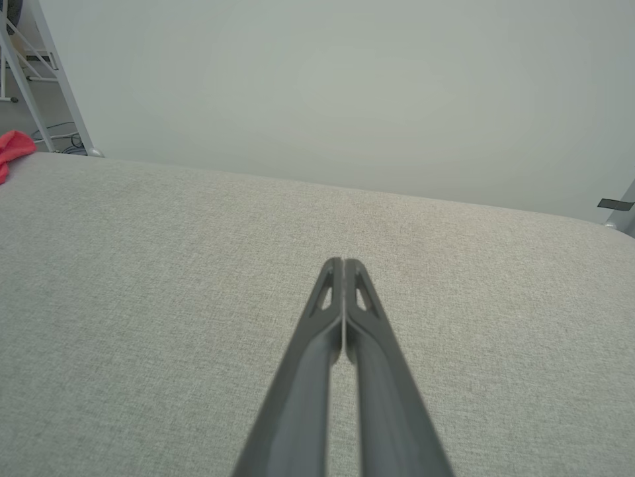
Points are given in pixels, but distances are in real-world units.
Going straight from the point at 301,70 to the point at 271,244 covers 0.40 m.
Comparing how far the point at 456,456 and the point at 40,229 are from the camera, the nearer is the point at 456,456.
Of the point at 149,453 and the point at 301,70, the one sitting further away is the point at 301,70.
